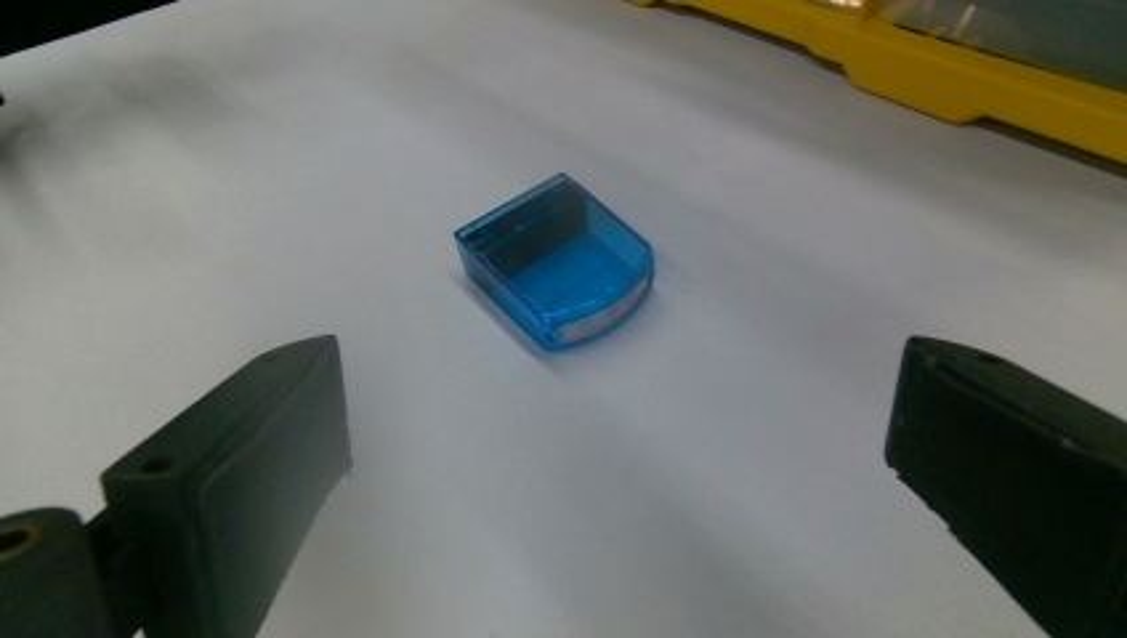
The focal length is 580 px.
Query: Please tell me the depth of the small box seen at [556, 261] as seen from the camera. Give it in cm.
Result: ~19.7 cm.
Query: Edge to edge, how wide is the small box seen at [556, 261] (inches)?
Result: ~2.2 in.
